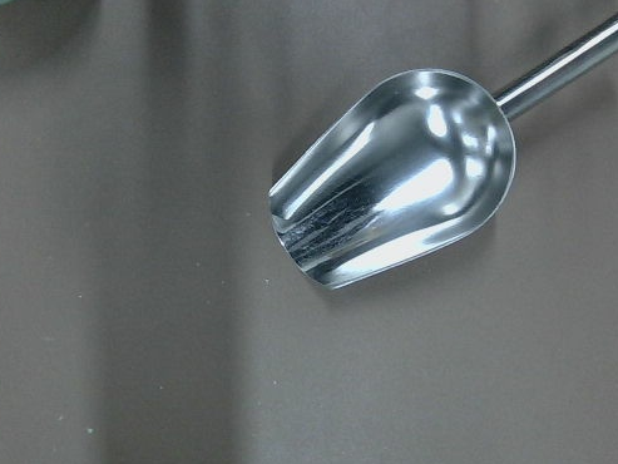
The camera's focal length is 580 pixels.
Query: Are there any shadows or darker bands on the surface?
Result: Yes, a soft darker band runs down the left part of the surface.
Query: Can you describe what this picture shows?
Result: A shiny metal scoop lies on a plain grey-brown surface, with its handle running out of view at the upper right. Part of a green object shows in the top left corner. The rest of the surface is mostly bare, apart from a few small specks.
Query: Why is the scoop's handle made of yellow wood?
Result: It isn't; the handle is silver-coloured and looks like metal.
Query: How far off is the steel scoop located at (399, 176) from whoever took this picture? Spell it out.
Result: Thirty-three centimetres
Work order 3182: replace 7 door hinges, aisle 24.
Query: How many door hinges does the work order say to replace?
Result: The work order says to replace 7 door hinges.
